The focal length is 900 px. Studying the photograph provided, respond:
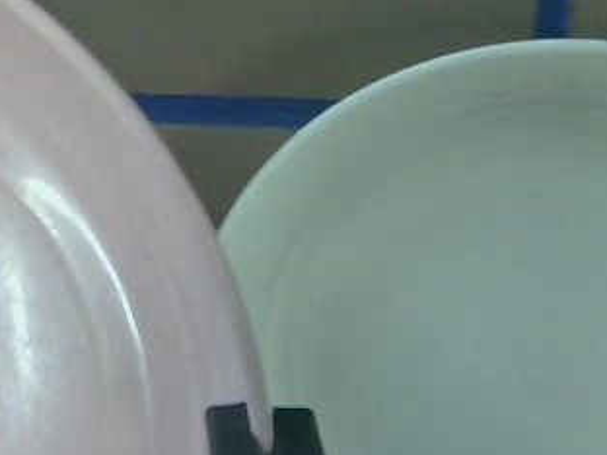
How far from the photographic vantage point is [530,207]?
25.9 cm

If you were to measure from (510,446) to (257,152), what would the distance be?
0.11 meters

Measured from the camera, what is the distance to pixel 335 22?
0.27m

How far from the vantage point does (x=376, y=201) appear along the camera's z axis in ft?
0.88

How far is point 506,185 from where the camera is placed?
10.18 inches

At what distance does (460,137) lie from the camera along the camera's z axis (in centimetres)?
25.7

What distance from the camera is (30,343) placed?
18.5cm

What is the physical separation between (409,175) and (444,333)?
47 mm

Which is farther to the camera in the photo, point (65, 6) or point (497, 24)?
point (65, 6)

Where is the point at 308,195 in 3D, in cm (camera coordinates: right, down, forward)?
(0.1, -1.0, 27.1)

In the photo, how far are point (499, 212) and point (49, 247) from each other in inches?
5.25

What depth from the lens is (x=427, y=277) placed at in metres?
0.27

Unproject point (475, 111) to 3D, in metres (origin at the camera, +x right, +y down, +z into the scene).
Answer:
(0.047, -0.032, 0.252)

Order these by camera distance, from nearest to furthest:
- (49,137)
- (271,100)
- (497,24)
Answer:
(49,137) → (497,24) → (271,100)

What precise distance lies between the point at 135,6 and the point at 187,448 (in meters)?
0.16

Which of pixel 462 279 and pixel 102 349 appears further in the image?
pixel 462 279

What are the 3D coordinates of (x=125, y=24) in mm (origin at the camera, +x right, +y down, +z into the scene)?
(-58, -66, 284)

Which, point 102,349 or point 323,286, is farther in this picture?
point 323,286

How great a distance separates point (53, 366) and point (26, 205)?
0.03 m

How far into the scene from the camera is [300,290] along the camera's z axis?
0.921 ft

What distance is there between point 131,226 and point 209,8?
0.13m

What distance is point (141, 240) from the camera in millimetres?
171

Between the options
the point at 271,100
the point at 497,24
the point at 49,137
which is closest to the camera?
the point at 49,137
